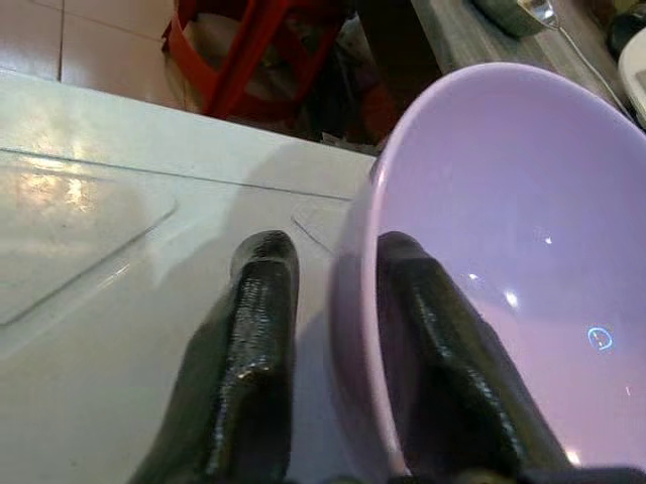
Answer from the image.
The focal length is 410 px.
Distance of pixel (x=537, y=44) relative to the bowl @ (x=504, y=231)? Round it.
About 37 centimeters
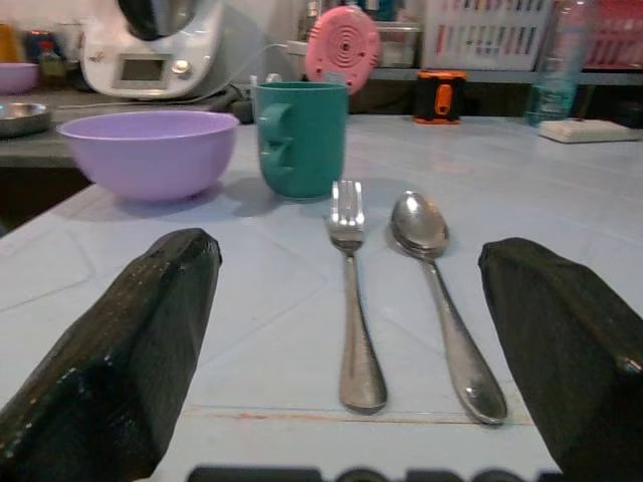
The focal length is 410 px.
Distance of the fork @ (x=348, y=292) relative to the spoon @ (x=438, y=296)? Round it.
About 5 centimeters
